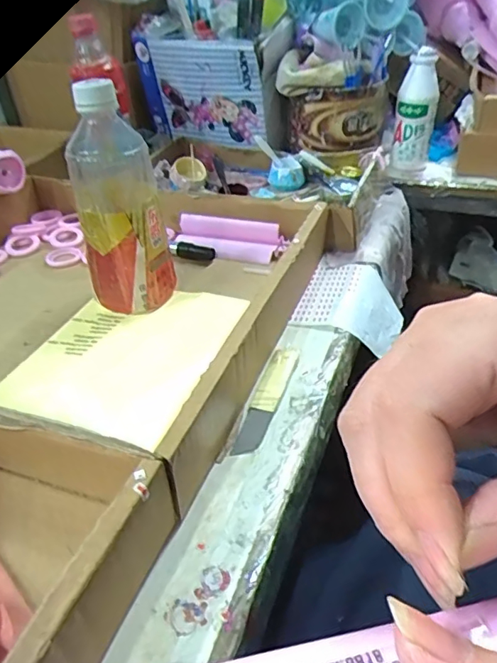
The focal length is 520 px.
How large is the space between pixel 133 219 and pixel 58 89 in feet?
1.53

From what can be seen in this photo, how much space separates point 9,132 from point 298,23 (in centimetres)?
43.4

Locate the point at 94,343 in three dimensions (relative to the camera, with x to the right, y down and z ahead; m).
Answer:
(-0.125, 0.010, 0.422)

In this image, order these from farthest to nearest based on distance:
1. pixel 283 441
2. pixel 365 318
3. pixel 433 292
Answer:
pixel 433 292
pixel 365 318
pixel 283 441

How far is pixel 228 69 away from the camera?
0.64 meters

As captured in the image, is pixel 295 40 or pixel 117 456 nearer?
pixel 117 456

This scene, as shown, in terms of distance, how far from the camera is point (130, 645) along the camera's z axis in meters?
0.25

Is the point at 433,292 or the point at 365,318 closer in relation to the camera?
the point at 365,318

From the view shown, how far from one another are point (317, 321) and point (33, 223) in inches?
14.61

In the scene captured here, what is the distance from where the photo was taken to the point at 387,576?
0.38m

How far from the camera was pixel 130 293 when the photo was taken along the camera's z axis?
44.7cm

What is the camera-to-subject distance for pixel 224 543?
0.29 metres

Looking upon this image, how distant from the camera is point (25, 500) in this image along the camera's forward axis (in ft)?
1.03

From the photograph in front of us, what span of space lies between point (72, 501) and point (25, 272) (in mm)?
302

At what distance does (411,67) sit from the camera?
65.3cm

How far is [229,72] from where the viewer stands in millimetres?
642

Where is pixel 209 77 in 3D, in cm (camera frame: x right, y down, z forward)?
(-5.0, -32.6, 66.7)

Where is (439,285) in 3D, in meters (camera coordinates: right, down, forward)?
(0.333, -0.080, 0.910)

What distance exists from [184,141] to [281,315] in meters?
0.44

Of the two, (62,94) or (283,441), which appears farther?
(62,94)

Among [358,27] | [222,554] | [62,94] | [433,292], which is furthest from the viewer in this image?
[433,292]

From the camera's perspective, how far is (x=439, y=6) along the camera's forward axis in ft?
2.55

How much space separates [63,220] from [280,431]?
396 millimetres
